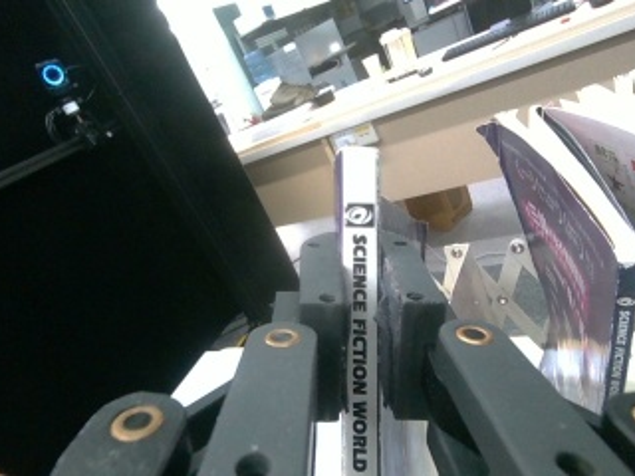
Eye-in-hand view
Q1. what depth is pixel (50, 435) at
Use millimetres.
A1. 1221 millimetres

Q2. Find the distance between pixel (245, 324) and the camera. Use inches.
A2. 73.4 inches

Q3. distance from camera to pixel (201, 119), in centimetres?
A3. 148.3 centimetres

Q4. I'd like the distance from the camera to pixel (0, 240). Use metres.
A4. 1.186 metres

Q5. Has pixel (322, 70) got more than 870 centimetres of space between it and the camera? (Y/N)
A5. N

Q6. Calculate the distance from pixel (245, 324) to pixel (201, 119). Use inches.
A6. 34.4 inches

